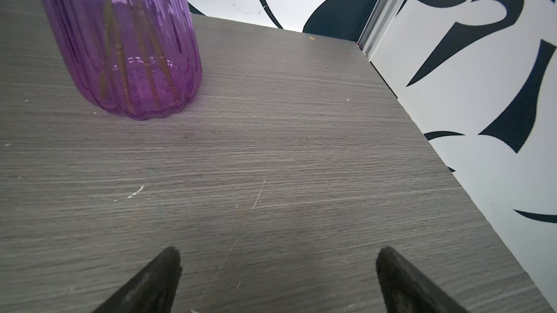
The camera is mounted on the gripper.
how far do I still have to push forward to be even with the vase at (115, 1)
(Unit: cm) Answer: About 9.6 centimeters.
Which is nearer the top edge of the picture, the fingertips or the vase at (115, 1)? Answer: The vase at (115, 1) is nearer the top of the picture than the fingertips.
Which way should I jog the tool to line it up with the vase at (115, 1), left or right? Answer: Confirmed: left.
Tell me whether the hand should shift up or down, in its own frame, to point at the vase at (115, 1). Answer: It's up.
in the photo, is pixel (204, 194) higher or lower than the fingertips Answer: Pixel (204, 194) is higher in the photo.
